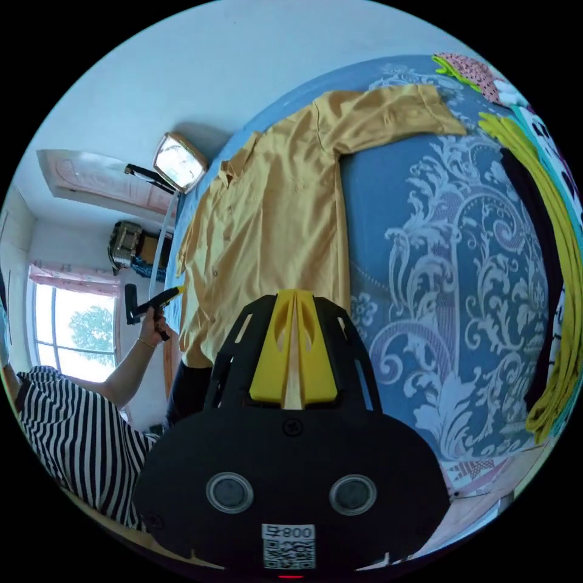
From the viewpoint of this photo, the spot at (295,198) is 23.4 centimetres away.
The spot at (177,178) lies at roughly 68.8 centimetres from the camera.
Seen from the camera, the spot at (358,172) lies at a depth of 17.7 centimetres.
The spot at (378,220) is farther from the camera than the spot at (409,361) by 3.6 centimetres.
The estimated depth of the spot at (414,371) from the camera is 11.8 centimetres.
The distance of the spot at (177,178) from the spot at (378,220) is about 108.7 centimetres.
